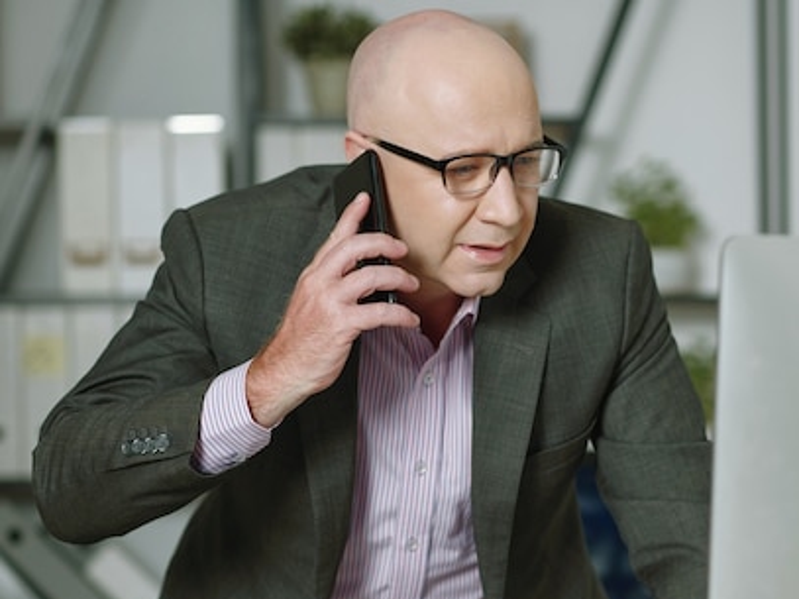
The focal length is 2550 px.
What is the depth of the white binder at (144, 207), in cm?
462.7
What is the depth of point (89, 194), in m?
4.646
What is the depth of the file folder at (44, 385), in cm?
463.0
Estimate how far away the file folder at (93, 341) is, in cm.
463.2
